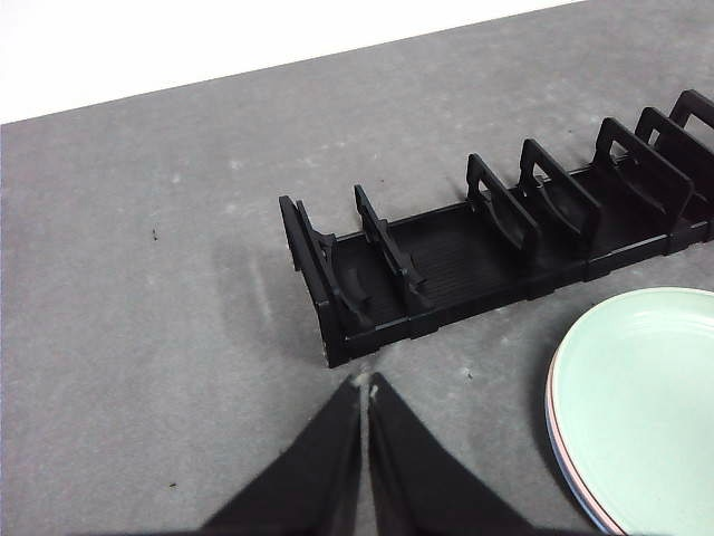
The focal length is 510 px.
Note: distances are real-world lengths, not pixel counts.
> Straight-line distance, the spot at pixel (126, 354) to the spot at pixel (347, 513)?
35.7 centimeters.
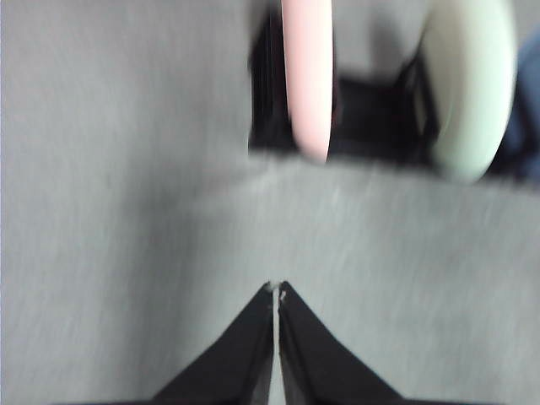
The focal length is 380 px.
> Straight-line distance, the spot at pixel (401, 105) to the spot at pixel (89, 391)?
40.6 centimeters.
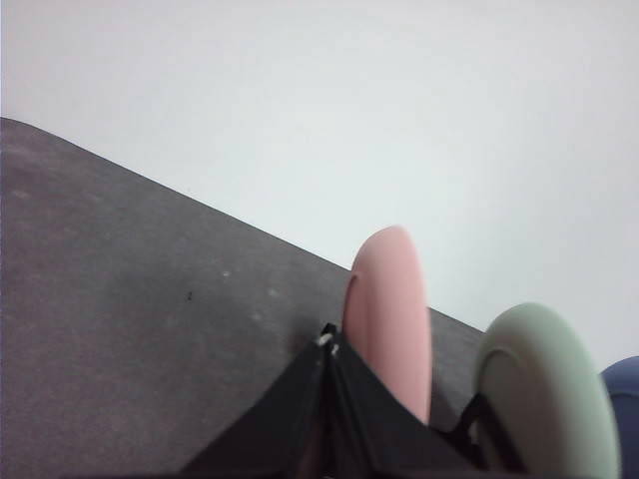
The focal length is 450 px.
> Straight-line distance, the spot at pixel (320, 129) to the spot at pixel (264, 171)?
11.2 centimeters.
